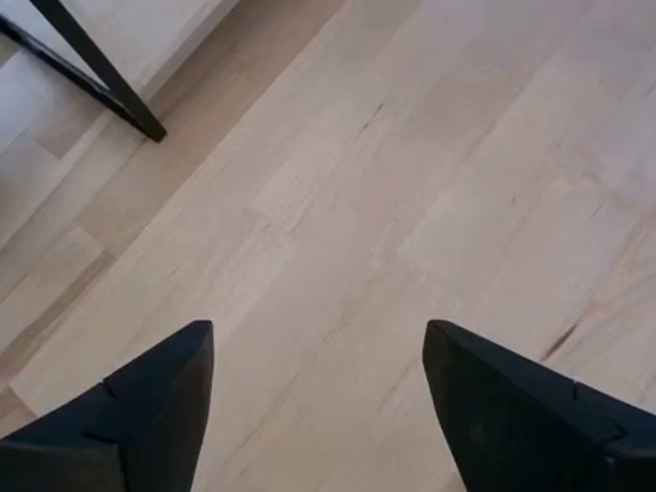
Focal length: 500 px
1. What is the depth value of point x=555, y=102? (in metres) Return JSON.
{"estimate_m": 0.322}
2. Is point x=76, y=194 in excess of 0.53 m from the lens? Return JSON.
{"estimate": false}
3. At what distance from the camera does point x=221, y=102 appear? (in metres) Return JSON.
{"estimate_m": 0.350}
4. i need the depth for point x=225, y=239
(in metres) Return JSON.
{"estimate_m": 0.315}
5. How far does the camera sit from point x=340, y=182? (in metres) Return JSON.
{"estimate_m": 0.319}
6. distance point x=76, y=194 and point x=340, y=182
(in metres) Return JSON.
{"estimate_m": 0.188}
